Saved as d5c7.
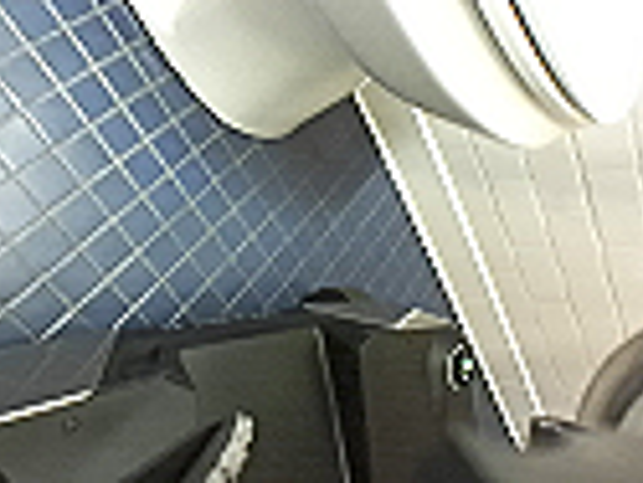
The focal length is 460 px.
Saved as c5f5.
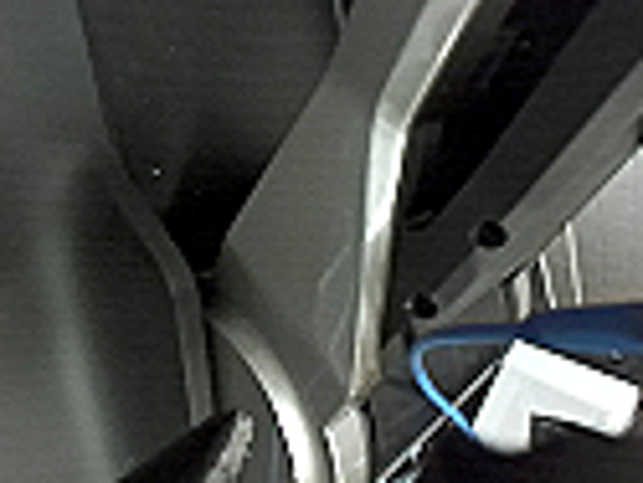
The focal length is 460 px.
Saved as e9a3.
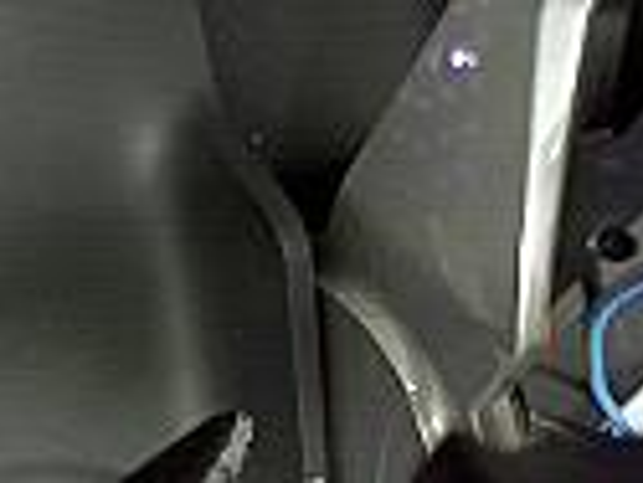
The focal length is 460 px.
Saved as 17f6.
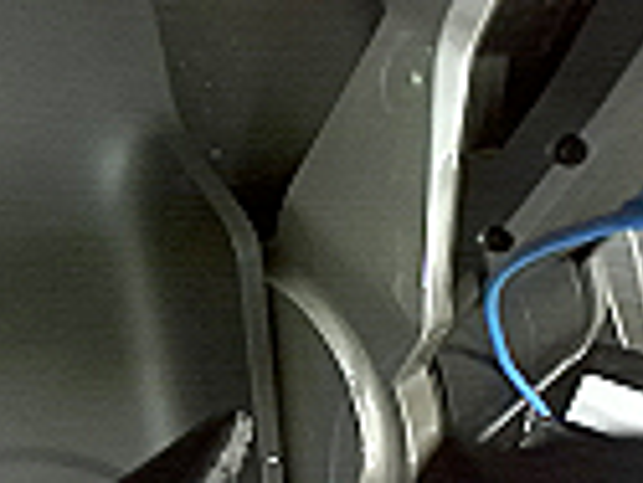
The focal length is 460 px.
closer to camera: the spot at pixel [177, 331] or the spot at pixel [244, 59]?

The spot at pixel [177, 331]

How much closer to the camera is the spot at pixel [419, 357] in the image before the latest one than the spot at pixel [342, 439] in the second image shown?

0.027 metres

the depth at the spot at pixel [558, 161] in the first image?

0.756 metres

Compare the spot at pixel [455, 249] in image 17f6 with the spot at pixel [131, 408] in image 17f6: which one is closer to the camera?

The spot at pixel [455, 249] in image 17f6

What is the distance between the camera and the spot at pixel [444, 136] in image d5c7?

0.840 metres

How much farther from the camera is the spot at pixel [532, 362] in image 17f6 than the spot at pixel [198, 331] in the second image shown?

0.037 metres

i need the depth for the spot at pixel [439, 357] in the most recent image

0.163 metres

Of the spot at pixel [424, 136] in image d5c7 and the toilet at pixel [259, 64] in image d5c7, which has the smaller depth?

The toilet at pixel [259, 64] in image d5c7

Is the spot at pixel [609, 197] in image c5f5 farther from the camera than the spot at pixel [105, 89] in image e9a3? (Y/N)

Y

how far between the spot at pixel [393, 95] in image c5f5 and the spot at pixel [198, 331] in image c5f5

0.109 metres

